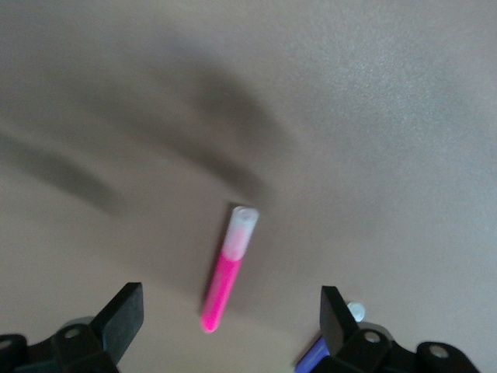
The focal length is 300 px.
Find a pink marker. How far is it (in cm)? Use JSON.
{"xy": [244, 217], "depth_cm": 18.7}
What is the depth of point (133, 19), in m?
0.124
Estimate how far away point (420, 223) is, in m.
0.198
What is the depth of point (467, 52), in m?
0.135
